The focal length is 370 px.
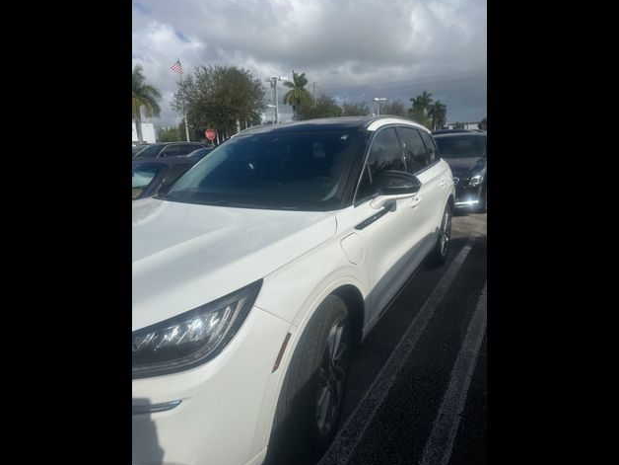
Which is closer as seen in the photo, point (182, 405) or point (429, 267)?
point (182, 405)

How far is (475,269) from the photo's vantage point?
4.82 m

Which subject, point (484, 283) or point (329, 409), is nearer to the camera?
point (329, 409)

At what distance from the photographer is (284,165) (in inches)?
108

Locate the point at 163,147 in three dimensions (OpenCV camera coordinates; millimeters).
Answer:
(-5631, -3262, 14410)

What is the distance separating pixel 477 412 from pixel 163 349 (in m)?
2.00

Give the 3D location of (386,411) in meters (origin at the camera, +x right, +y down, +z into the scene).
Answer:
(0.49, 1.12, 2.36)

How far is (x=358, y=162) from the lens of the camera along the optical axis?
8.49ft

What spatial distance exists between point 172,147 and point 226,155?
41.8ft

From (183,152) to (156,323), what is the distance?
14.6 meters

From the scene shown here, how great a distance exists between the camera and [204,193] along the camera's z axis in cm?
262

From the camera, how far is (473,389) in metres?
2.53

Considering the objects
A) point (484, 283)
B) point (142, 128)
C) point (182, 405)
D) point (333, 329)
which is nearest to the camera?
point (182, 405)

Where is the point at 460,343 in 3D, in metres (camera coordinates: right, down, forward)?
(1.26, 0.92, 3.12)

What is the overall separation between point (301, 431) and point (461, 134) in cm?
910

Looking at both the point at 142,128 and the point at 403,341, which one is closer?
the point at 403,341

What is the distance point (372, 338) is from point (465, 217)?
5611mm

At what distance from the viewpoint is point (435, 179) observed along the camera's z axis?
4.25 meters

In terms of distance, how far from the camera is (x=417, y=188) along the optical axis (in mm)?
2586

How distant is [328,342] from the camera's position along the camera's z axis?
202cm

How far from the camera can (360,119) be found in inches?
126

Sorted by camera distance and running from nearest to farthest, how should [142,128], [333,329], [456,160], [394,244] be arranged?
[333,329], [394,244], [456,160], [142,128]

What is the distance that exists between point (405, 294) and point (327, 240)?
236 centimetres
